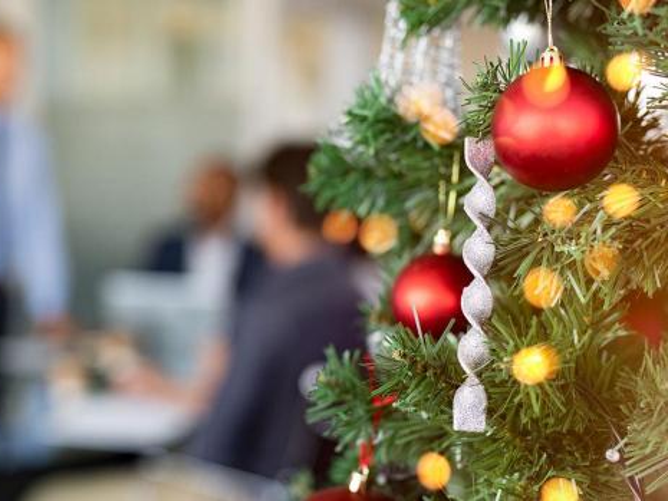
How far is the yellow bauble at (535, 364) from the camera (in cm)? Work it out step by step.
Endpoints: (510, 363), (559, 363)
True span ≈ 2.4 cm
Span in pixels = 559 − 510 = 49 px
Focal length ≈ 2200 px
Distance = focal length × true span / span in pixels = 2200 × 2.4 / 49 = 107.8 cm
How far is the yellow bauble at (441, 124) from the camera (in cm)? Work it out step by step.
Endpoints: (419, 126), (458, 126)
True span ≈ 2.1 cm
Span in pixels = 458 − 419 = 39 px
Distance = focal length × true span / span in pixels = 2200 × 2.1 / 39 = 118.5 cm
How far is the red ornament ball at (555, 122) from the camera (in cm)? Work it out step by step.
Endpoints: (491, 129), (619, 129)
True span ≈ 5.9 cm
Span in pixels = 619 − 491 = 128 px
Distance = focal length × true span / span in pixels = 2200 × 5.9 / 128 = 101.4 cm
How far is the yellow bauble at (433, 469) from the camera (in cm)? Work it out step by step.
Endpoints: (433, 451), (433, 491)
True span ≈ 2.1 cm
Span in pixels = 491 − 451 = 40 px
Distance = focal length × true span / span in pixels = 2200 × 2.1 / 40 = 115.5 cm
